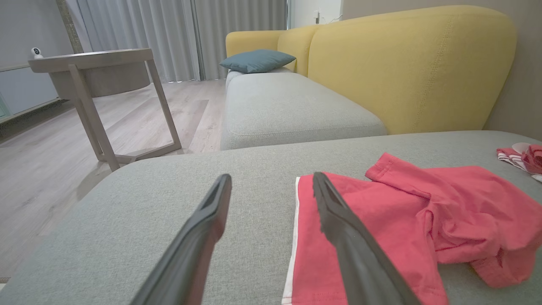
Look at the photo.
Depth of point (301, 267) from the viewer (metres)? 0.195 m.
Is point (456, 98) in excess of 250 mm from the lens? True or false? True.
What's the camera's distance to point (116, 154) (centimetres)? 116.0 cm.
